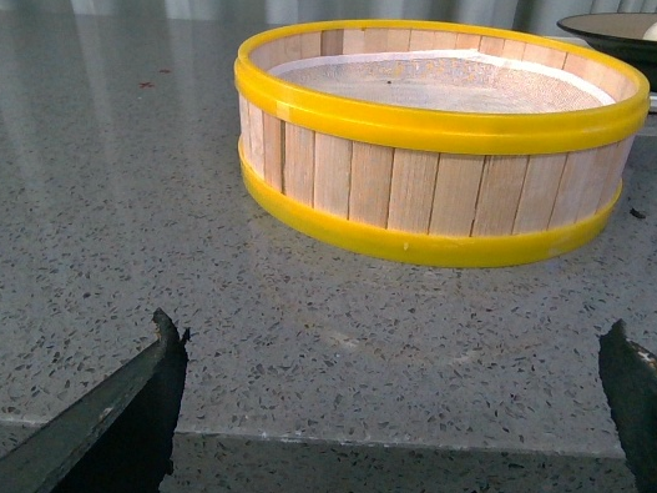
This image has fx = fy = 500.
- the spot at pixel (554, 464) z-depth: 14.3 cm
- proximity winner the spot at pixel (220, 18) vs the spot at pixel (607, 267): the spot at pixel (607, 267)
- 3D dist the spot at pixel (595, 251) to the spot at pixel (220, 18): 68.9 cm
- the spot at pixel (541, 411) distance from the spot at pixel (607, 267): 9.9 cm
